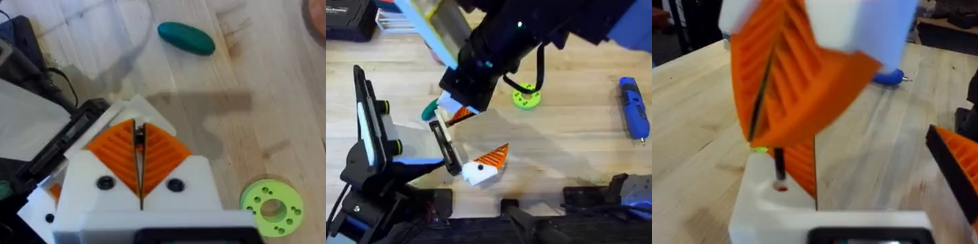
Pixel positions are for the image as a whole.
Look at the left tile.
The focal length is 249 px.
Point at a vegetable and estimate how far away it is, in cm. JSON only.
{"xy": [186, 38], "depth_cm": 36.4}
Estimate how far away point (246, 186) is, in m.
0.400
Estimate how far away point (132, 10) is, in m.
0.398
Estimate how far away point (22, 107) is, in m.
0.182
